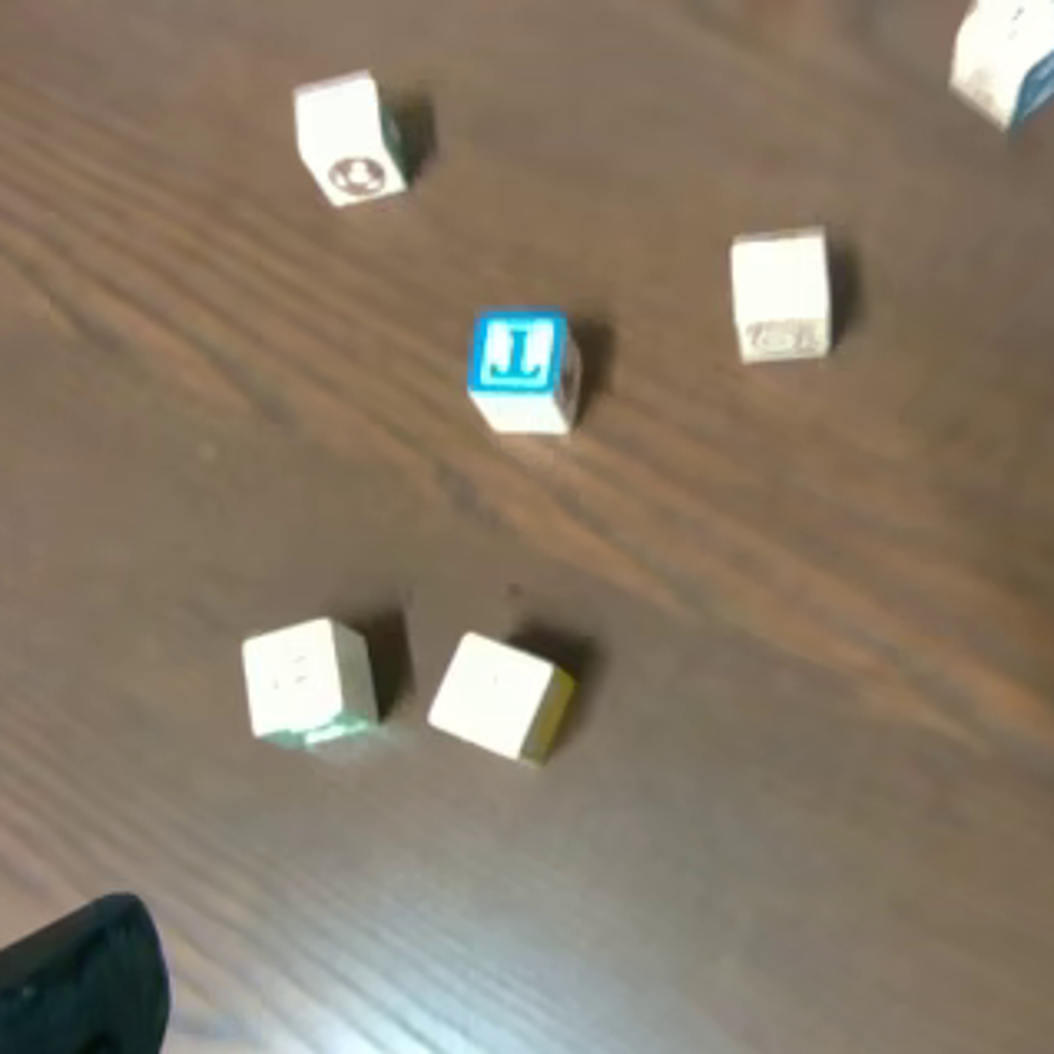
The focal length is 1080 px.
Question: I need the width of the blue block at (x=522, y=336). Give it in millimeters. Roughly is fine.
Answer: 32mm

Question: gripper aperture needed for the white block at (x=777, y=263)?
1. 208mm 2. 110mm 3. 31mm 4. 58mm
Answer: 3

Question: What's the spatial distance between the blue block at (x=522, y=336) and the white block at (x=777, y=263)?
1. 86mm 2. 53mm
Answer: 1

